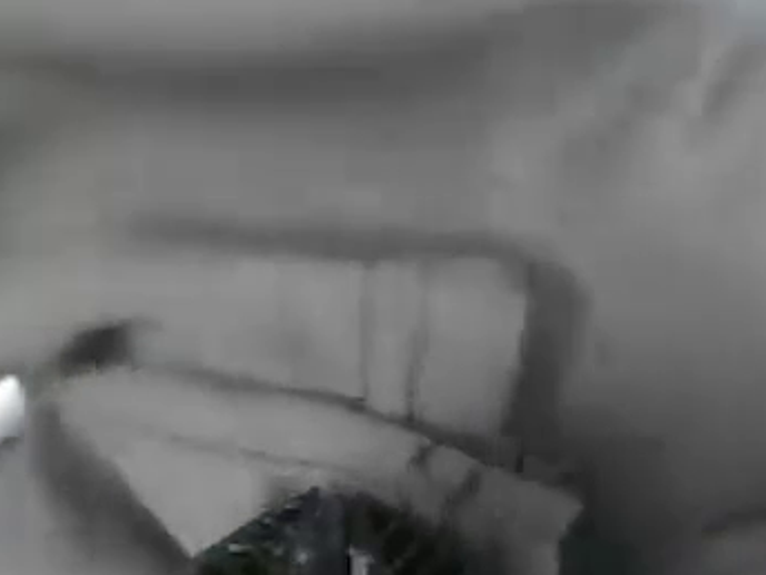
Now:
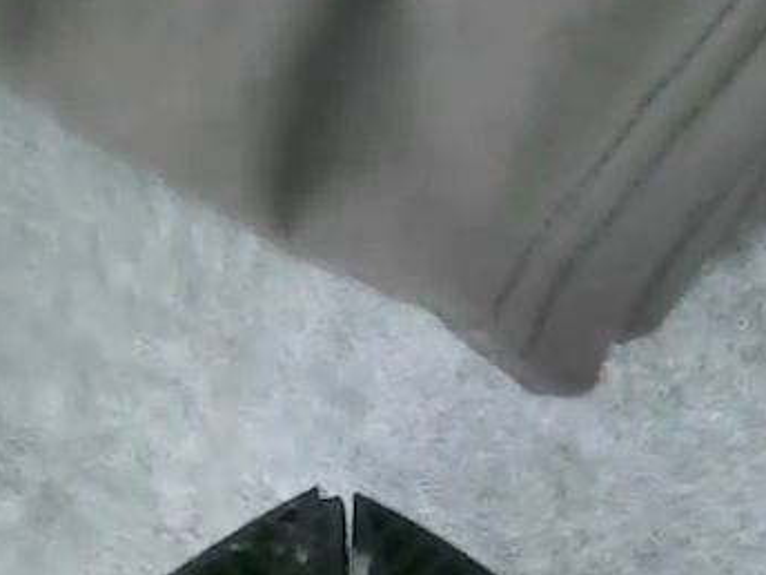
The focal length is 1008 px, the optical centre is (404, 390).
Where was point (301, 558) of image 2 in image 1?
on the gripper
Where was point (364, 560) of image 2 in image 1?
on the gripper
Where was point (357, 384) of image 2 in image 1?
out of view
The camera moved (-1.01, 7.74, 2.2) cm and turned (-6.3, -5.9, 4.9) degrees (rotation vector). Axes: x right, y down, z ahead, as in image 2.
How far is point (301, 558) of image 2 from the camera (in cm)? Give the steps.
In image 1: it moves with the camera, so can't triangulate
Depth ≈ 12.1 cm
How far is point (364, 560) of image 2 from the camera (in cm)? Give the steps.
In image 1: it moves with the camera, so can't triangulate
Depth ≈ 12.6 cm
